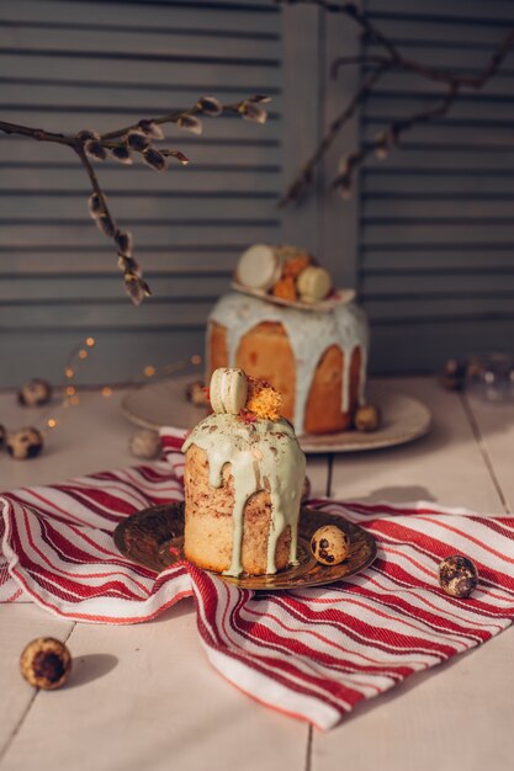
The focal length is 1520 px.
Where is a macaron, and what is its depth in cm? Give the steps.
Pixel: (259, 267)
Edge pixels: (243, 285), (274, 249)
Size in pixels = √((274 − 243)² + (285 − 249)²) = 48 px
Physical size ≈ 4.6 cm
Distance = focal length × physical size ÷ size in pixels = 1520 × 4.6 ÷ 48 = 145.7 cm
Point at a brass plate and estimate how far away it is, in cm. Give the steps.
Pixel: (167, 547)
Edge pixels: (115, 537), (371, 559)
Size in pixels = √((371 − 115)² + (559 − 537)²) = 257 px
Physical size ≈ 20.0 cm
Distance = focal length × physical size ÷ size in pixels = 1520 × 20.0 ÷ 257 = 118.3 cm
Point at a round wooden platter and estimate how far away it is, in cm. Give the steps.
Pixel: (186, 415)
Edge pixels: (122, 403), (428, 427)
Size in pixels = √((428 − 122)² + (427 − 403)²) = 307 px
Physical size ≈ 31.2 cm
Distance = focal length × physical size ÷ size in pixels = 1520 × 31.2 ÷ 307 = 154.5 cm
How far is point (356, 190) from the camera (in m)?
1.724
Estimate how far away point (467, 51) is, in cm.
172.9
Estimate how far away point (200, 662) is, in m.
1.067
